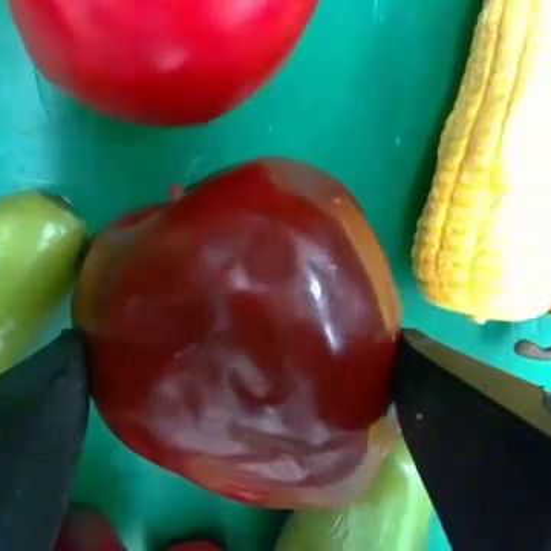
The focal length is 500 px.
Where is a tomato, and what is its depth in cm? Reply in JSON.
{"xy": [163, 61], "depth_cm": 8.2}
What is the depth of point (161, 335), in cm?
8.9
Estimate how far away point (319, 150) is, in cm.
14.9
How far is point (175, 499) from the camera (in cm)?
16.3
